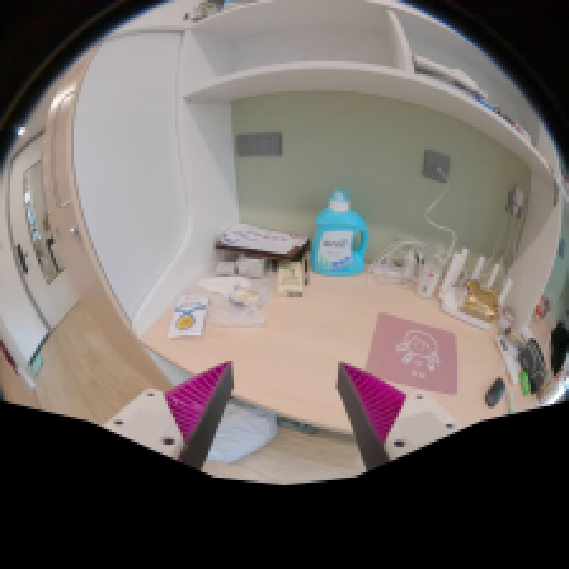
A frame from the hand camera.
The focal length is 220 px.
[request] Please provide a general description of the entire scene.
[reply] A two-jawed gripper with magenta inner surfaces faces a light wooden desk set against a green wall, with white shelving above. The desk holds a large blue bottle, a pink mat with a white line drawing, a white router-like device with upright antennas, and assorted papers and packets. A wooden floor and a door are visible to the left.
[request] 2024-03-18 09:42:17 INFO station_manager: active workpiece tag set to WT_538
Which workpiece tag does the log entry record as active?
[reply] The log entry records the active workpiece tag as WT_538.
[request] How far is the blue bottle at [341, 237] from me, looking through this camera in centimeters?
[reply] 64.4 centimeters
[request] Let me check the distance from the light wooden desk at [306, 344] to the blue bottle at [341, 237]. I need it in centimeters.
[reply] 33.3 centimeters
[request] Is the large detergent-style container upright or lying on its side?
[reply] Upright
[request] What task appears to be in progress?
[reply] Possibly tidying or picking up items from a desk
